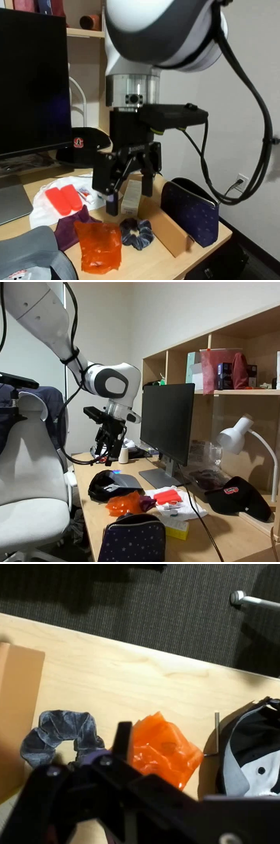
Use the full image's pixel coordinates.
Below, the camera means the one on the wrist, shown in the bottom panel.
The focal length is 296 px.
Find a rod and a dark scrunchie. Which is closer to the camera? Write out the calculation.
Rod: at (217, 731), depth ~ 39.2 cm
Dark scrunchie: at (60, 738), depth ~ 33.7 cm
Compare the depths: 33.7 < 39.2
Answer: dark scrunchie
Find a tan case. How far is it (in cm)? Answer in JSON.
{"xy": [0, 711], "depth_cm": 28.8}
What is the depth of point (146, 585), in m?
1.104
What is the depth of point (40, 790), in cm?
9.8
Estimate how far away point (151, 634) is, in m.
1.127
